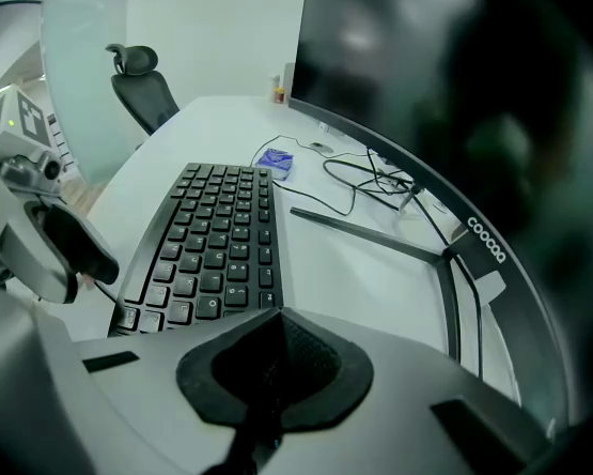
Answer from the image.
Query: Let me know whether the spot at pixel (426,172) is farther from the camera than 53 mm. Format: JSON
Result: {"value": true}
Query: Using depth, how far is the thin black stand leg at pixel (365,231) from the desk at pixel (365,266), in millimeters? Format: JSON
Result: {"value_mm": 46}
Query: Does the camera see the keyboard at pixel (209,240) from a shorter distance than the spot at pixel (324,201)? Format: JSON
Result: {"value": true}
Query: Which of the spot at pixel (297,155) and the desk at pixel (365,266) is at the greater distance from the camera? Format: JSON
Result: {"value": "spot at pixel (297,155)"}
